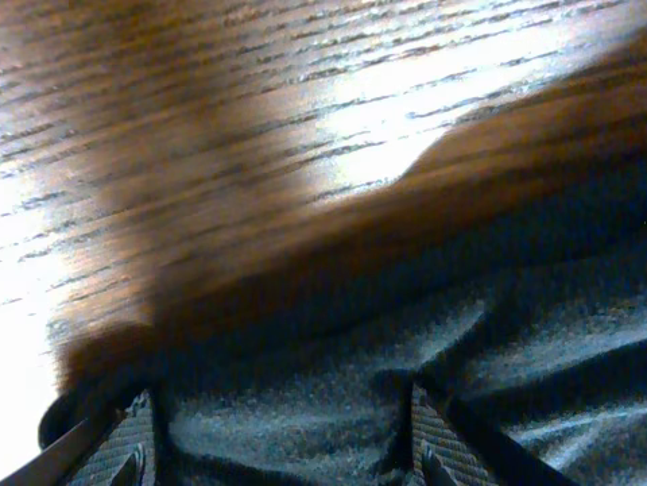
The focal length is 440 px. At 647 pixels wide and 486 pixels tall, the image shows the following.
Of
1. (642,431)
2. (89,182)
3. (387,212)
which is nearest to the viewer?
(89,182)

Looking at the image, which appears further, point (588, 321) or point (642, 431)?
point (642, 431)

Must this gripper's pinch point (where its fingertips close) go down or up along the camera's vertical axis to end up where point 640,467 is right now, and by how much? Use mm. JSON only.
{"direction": "down", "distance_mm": 23}

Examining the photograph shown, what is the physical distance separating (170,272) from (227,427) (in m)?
0.034

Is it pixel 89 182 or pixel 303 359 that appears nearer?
pixel 89 182

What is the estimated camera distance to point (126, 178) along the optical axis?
0.063 metres

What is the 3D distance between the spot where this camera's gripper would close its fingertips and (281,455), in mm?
13

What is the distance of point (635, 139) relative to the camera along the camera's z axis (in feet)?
0.300

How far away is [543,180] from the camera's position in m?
0.091

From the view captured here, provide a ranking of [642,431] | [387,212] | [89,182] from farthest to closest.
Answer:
[642,431] > [387,212] > [89,182]

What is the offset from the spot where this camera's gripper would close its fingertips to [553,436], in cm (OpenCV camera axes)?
(6.1, 1.0, 0.9)

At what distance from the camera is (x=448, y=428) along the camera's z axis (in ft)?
0.242

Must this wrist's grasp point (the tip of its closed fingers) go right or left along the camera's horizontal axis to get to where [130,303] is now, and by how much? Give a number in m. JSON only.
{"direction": "left", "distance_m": 0.028}

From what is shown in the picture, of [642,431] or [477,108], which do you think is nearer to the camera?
[477,108]

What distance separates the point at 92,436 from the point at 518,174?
88 millimetres

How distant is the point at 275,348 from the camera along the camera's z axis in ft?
0.290

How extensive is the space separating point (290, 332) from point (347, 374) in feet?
0.047

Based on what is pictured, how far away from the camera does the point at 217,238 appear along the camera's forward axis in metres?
0.076

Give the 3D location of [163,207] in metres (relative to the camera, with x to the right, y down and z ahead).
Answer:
(-0.026, -0.006, 0.069)

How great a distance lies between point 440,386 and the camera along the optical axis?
89 mm

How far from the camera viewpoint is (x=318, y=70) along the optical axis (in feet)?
0.201

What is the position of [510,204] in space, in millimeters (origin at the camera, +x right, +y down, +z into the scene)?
(38, -8, 93)

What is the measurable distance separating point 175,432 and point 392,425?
0.153 ft

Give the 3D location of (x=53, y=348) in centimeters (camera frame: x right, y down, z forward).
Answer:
(-5.4, 2.1, 8.2)

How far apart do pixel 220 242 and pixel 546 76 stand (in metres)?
0.061

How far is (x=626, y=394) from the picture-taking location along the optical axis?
97mm
